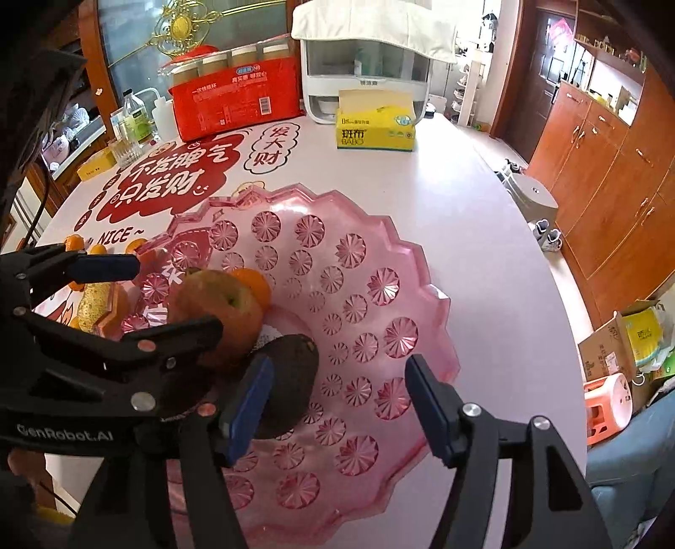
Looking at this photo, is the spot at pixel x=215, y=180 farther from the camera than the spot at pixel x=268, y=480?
Yes
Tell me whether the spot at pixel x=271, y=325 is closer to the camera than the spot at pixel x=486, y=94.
Yes
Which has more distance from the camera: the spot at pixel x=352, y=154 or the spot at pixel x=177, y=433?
The spot at pixel x=352, y=154
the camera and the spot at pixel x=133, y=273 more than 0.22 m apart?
No
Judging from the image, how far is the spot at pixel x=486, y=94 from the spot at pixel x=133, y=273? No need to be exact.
~3.37 m
